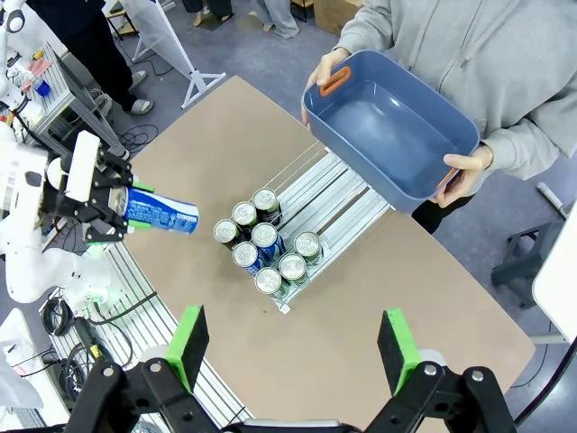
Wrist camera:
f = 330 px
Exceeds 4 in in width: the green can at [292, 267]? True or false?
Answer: False.
